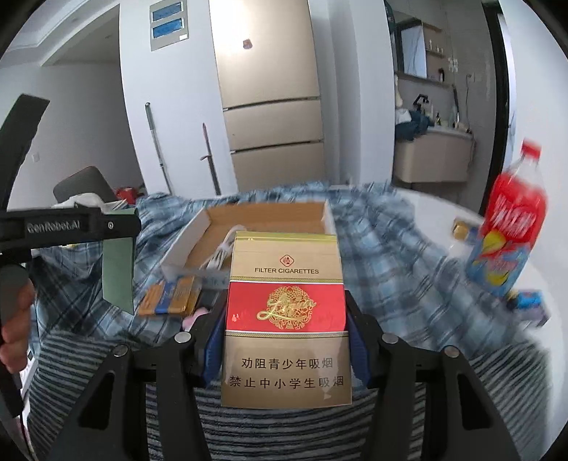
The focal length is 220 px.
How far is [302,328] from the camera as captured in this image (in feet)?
0.299

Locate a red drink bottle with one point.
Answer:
(510, 227)

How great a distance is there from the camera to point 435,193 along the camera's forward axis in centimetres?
186.8

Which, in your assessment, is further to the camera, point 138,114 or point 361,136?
point 138,114

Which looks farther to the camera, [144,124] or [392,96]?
[144,124]

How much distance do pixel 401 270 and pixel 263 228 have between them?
24.9 centimetres

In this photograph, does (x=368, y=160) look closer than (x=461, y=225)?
No

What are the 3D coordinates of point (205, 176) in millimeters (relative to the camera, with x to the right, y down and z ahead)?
(-646, -446, 1722)

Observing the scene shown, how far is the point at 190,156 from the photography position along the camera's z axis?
1619 mm

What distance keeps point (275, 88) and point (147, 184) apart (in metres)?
1.403

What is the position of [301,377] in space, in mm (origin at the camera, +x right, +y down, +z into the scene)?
(8, 61, 79)

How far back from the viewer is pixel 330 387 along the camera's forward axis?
0.076 m

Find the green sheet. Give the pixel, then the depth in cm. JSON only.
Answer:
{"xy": [119, 274], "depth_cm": 17.4}

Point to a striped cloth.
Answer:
(284, 431)

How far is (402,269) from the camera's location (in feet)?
0.915

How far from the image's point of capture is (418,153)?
4.113 feet

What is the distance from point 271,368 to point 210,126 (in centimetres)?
175.6

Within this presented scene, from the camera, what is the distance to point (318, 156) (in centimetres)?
121.1

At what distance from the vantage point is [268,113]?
1.068 m

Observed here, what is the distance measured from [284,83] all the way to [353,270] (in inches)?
42.23
